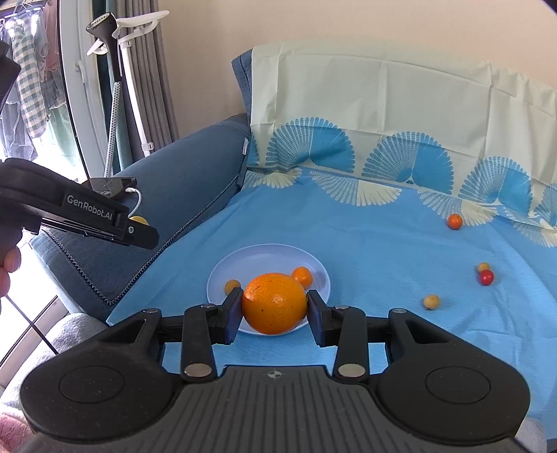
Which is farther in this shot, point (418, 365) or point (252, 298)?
point (252, 298)

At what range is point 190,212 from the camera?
0.55 metres

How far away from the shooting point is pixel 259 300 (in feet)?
0.38

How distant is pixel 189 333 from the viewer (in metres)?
0.07

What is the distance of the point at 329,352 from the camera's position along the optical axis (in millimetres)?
323

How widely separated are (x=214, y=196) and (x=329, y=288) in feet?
1.22

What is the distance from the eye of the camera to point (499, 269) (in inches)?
15.37

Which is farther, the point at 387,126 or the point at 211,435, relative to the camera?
the point at 387,126

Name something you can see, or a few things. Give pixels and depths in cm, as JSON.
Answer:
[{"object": "large orange", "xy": [274, 303], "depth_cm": 11.5}]

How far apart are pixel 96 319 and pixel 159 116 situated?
2.994 feet

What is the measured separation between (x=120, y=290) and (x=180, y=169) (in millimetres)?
292

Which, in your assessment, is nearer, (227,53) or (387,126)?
(387,126)

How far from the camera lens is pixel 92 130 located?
88.3 centimetres

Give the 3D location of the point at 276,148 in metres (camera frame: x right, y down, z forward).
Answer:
(0.002, -0.244, 0.726)

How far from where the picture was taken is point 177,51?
848 millimetres

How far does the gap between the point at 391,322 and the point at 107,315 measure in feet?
1.34

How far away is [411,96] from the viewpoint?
1.812 ft

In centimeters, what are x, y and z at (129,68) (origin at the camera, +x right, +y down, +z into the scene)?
(-49.3, -55.7, 64.5)
